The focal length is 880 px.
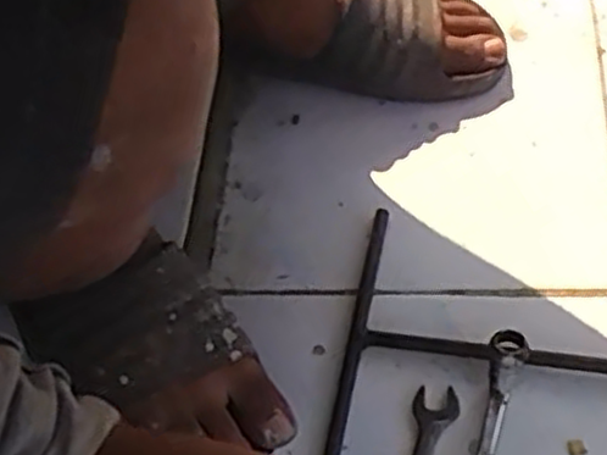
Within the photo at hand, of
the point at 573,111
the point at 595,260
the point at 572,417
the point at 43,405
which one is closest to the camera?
the point at 43,405

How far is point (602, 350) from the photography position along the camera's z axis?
21.27 inches

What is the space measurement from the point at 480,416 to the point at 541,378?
0.146 ft

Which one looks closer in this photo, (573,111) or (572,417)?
(572,417)

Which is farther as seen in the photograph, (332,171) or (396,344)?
(332,171)

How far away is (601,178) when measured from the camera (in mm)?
611

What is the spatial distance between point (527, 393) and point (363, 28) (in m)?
0.286

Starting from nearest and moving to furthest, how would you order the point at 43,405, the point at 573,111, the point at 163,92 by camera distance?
the point at 163,92 → the point at 43,405 → the point at 573,111

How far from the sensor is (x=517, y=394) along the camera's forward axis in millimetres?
529

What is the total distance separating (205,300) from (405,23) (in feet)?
0.856

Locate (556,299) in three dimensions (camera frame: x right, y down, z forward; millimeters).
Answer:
(166, 47, 565)

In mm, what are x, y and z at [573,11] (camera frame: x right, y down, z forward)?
(223, -178, 702)

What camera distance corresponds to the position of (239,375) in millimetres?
531

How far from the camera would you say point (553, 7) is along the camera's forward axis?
2.322ft

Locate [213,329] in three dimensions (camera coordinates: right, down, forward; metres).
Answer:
(-0.051, 0.059, 0.520)

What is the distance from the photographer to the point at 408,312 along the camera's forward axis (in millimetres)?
579

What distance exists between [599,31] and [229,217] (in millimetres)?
328

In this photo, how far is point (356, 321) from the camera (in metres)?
0.577

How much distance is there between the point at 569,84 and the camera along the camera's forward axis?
66.0 cm

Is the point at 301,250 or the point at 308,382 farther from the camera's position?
the point at 301,250

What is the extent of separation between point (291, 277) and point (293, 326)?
0.127ft

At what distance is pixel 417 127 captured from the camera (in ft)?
2.147
